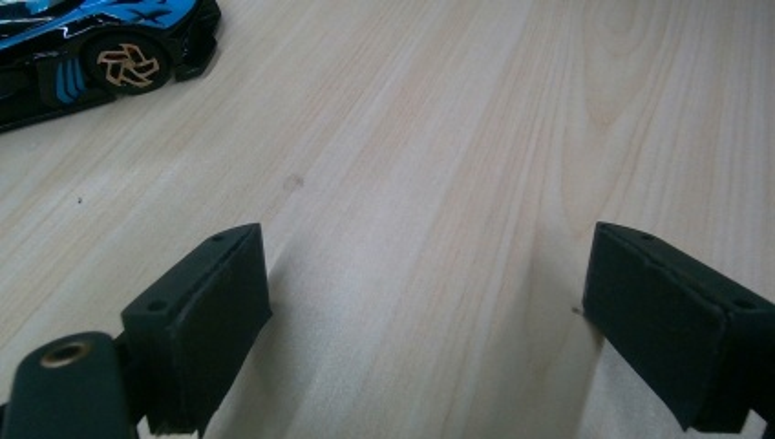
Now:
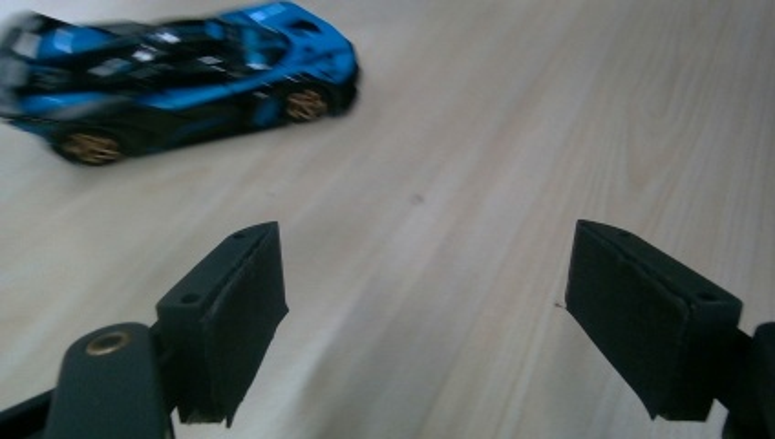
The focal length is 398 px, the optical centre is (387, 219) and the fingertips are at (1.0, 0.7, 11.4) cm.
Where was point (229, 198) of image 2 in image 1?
[16, 213]
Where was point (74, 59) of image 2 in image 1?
out of view
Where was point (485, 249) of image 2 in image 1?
[392, 243]
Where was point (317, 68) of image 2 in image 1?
[127, 7]
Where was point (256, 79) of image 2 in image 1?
[25, 30]
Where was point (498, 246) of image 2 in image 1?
[411, 235]
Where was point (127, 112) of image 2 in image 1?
out of view
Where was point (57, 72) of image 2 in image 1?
out of view
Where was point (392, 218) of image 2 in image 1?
[257, 214]
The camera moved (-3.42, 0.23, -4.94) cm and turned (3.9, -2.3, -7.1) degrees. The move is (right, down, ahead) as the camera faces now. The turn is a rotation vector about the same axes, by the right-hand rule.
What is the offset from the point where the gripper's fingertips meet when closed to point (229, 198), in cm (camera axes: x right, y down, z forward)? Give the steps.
Match in image 1: (16, 213)
Lens distortion: small
With the camera's turn undone = (16, 213) rotated by (-3.9, 2.3, 7.1) degrees = (47, 197)
Parallax in x = 47 - 229 = -182 px
Pixels from centre = 47 - 387 = -340 px
Depth = (focal length · move right - pixels from centre · move ahead) / parallax = (398 · (-3.42) - (-340) · (-4.94)) / (-182) = (-1361.16 - 1679.6) / (-182) = -3040.76 / (-182) = 16.7 cm
Right of the camera = (x - centre x) · depth / focal length = (229 - 387) · 16.7 / 398 = -6.6 cm
Down from the camera = (y - centre y) · depth / focal length = (198 - 219) · 16.7 / 398 = -0.9 cm
Offset = (right, down, depth) - fingertips = (-6.6, -0.9, 16.7) - (1.0, 0.7, 11.4) = (-7.6, -1.6, 5.3) cm
Would closing now pinch that exact spot? no
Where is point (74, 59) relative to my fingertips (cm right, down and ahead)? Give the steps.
Match in image 1: out of view, so can't triangulate
Depth by eye ≈ 16.3 cm
Right of the camera ≈ -13.0 cm
Down from the camera ≈ -6.6 cm
Offset = (right, down, depth) - fingertips = (-13.0, -6.6, 16.3) - (1.0, 0.7, 11.4) = (-14.0, -7.3, 4.9) cm
Would closing now pinch that exact spot? no
